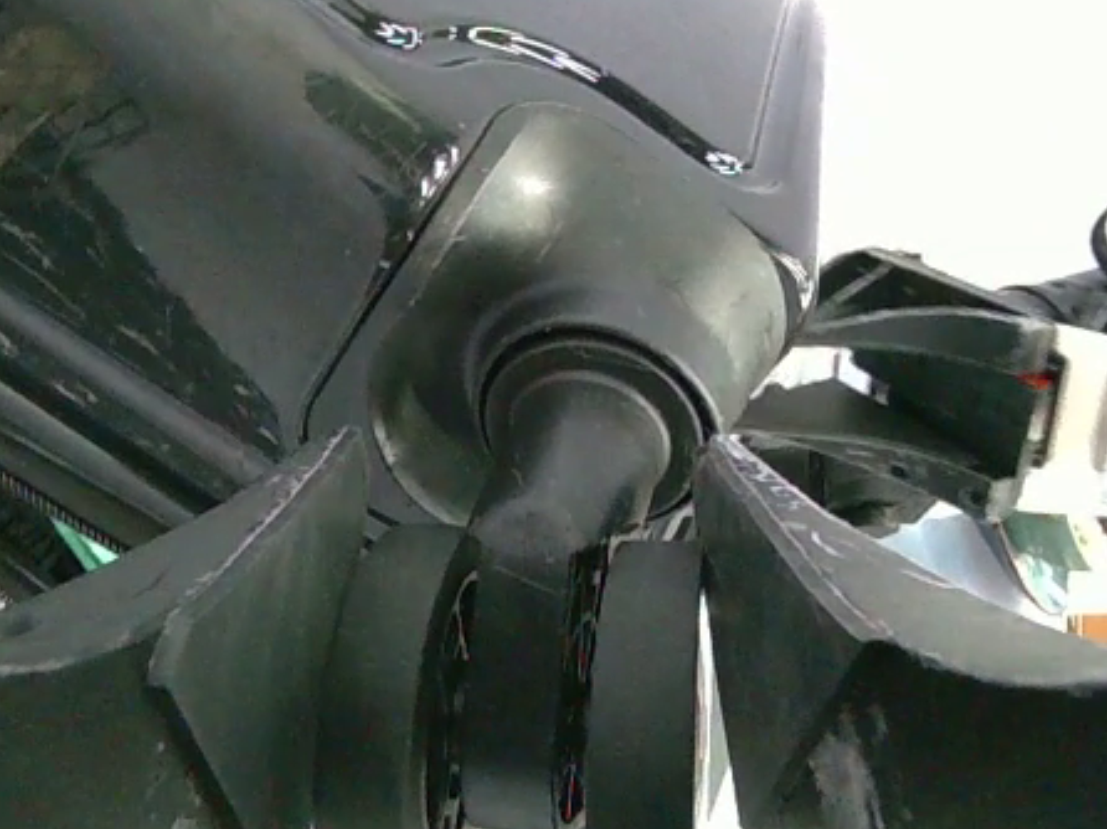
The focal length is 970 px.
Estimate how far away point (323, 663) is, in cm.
12.4
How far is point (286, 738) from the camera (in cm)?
10.7
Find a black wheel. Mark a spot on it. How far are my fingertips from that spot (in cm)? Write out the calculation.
Where the fingertips would meet: at (522, 450), depth ≈ 14.9 cm
Black wheel: at (390, 812), depth ≈ 10.8 cm
Forward = object depth - fingertip depth = 10.8 - 14.9 = -4.1 cm
Right of the fingertips ≈ -1.4 cm
Down from the fingertips ≈ 3.6 cm
Straight-line distance = sqrt(forward^2 + right^2 + down^2) = sqrt((-4.1)^2 + (-1.4)^2 + 3.6^2) = 5.6 cm
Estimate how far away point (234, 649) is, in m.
0.09
